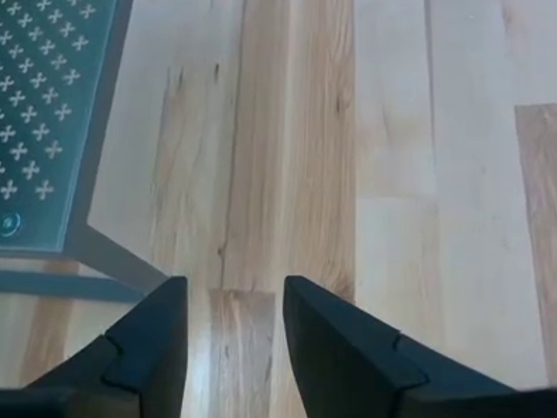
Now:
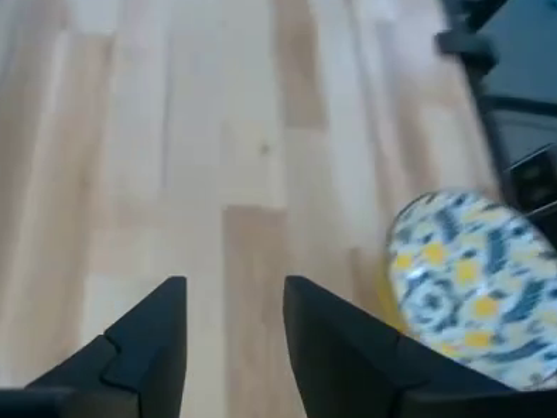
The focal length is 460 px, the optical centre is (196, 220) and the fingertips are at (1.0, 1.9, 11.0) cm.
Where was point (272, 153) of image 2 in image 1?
out of view
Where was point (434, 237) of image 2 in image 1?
out of view
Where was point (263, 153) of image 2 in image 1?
out of view
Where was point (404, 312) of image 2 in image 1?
out of view
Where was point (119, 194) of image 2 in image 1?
[381, 109]
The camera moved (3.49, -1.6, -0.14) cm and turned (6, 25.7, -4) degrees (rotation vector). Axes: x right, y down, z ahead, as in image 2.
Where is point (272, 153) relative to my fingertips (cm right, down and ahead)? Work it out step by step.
Match in image 1: out of view, so can't triangulate
Estimated depth ≈ 34.9 cm
Right of the camera = (x - centre x) · depth / focal length = (272 - 196) · 34.9 / 460 = 5.8 cm
Down from the camera = (y - centre y) · depth / focal length = (153 - 220) · 34.9 / 460 = -5.1 cm
From the fingertips = (right, down, depth) - fingertips = (5.8, -5.1, 34.9) - (1.0, 1.9, 11.0) = (4.8, -7.0, 23.9) cm
Between the fingers? no
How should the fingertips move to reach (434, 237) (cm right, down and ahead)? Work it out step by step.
Match in image 1: out of view, so can't triangulate
Estimated depth ≈ 31.4 cm
Right of the camera ≈ 16.4 cm
Down from the camera ≈ 1.2 cm
From the fingertips = (right, down, depth) - fingertips = (16.4, 1.2, 31.4) - (1.0, 1.9, 11.0) = (15.4, -0.7, 20.4) cm
Between the fingers? no
